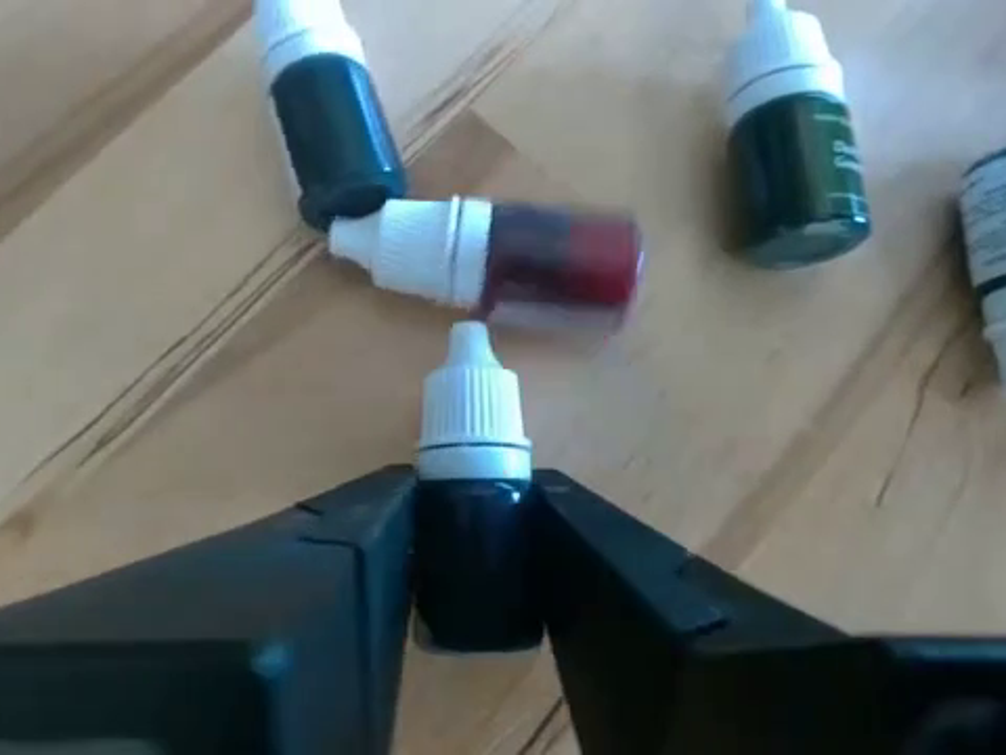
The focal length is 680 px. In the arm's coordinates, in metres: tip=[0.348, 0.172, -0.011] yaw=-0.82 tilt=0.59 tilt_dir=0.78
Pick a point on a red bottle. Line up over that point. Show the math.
Red bottle: at (539, 256)
Where the gripper would land: (482, 492)
Gap right in the picture ≈ 0.008 m
Gap up in the picture ≈ 0.035 m
Picture right, in the arm's axes = (cos(yaw), sin(yaw)) = (cos(-0.82), sin(-0.82)) = (0.682, -0.731)
Picture up, in the arm's axes = (-sin(yaw), cos(yaw)) = (0.731, 0.682)
Move = gap right * picture right + gap up * picture up = 0.008 * (0.682, -0.731) + 0.035 * (0.731, 0.682) = (0.031, 0.018) m
Goal = tip + move = (0.348, 0.172) + (0.031, 0.018) = (0.379, 0.190) m
Distance to move = sqrt(0.031^2 + 0.018^2) = 0.036 m
Lined up before the move (within 0.02 m)? 0.036 >= 0.02, so no
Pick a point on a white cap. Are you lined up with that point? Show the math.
White cap: at (474, 416)
Where the gripper would land: (482, 492)
Gap right in the picture ≈ -0.002 m
Gap up in the picture ≈ 0.009 m
Picture right, in the arm's axes = (cos(yaw), sin(yaw)) = (cos(-0.82), sin(-0.82)) = (0.682, -0.731)
Picture up, in the arm's axes = (-sin(yaw), cos(yaw)) = (0.731, 0.682)
Move = gap right * picture right + gap up * picture up = -0.002 * (0.682, -0.731) + 0.009 * (0.731, 0.682) = (0.005, 0.008) m
Goal = tip + move = (0.348, 0.172) + (0.005, 0.008) = (0.353, 0.180) m
Distance to move = sqrt(0.005^2 + 0.008^2) = 0.009 m
Lined up (within 0.02 m)? 0.009 < 0.02, so yes
